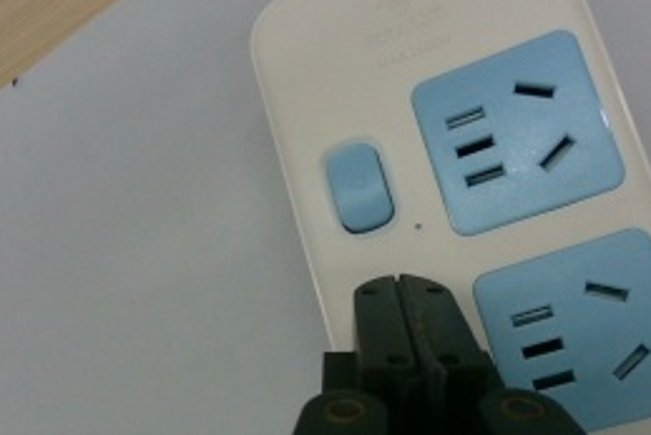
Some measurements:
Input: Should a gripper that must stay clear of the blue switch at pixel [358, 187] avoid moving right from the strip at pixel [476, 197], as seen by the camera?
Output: no
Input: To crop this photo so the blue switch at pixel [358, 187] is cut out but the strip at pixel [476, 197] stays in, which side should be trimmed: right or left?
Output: left
